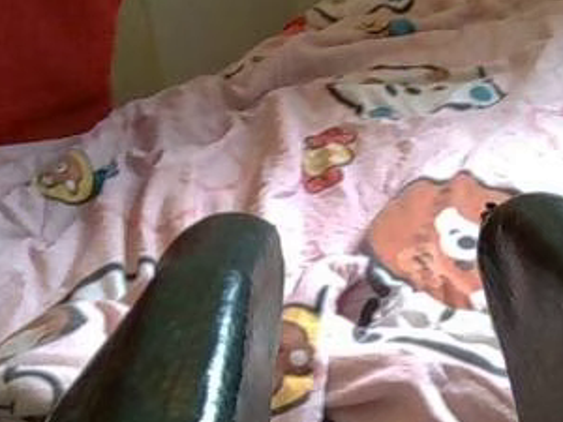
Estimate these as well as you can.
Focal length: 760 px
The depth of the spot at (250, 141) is 827 millimetres.
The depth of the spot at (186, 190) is 735 millimetres.
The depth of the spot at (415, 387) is 392 millimetres.
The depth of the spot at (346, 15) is 1198 millimetres.
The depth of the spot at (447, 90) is 909 millimetres.
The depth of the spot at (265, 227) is 95 millimetres.
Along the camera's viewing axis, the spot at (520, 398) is 87 millimetres out.
